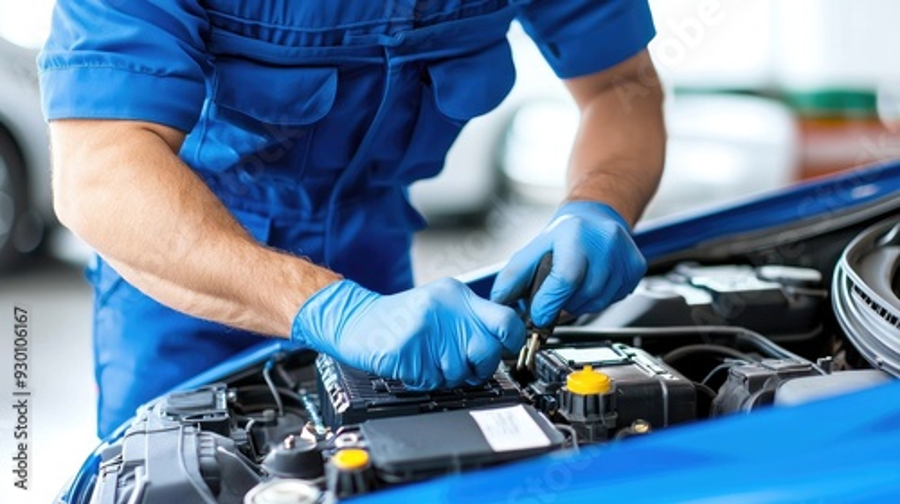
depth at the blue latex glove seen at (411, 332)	118.0 centimetres.
